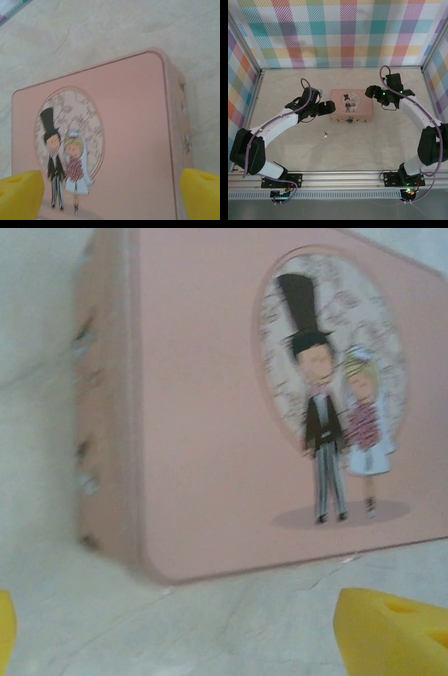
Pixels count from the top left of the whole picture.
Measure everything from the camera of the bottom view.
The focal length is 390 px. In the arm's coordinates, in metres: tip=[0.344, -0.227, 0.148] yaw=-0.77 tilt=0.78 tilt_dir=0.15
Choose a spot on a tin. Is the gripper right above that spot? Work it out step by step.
Tin: at (237, 424)
Where the gripper would land: (48, 560)
Offset right in the picture ≈ 0.053 m
Offset up in the picture ≈ 0.061 m
Picture right, in the arm's axes = (cos(yaw), sin(yaw)) = (cos(-0.77), sin(-0.77)) = (0.718, -0.696)
Picture up, in the arm's axes = (-sin(yaw), cos(yaw)) = (0.696, 0.718)
Move = offset right × picture right + offset up × picture up = 0.053 × (0.718, -0.696) + 0.061 × (0.696, 0.718) = (0.081, 0.007) m
New position = tip + move = (0.344, -0.227) + (0.081, 0.007) = (0.425, -0.220) m
Length of the move = √(0.081² + 0.007²) = 0.081 m
Lined up (within 0.02 m)? 0.081 ≥ 0.02, so no
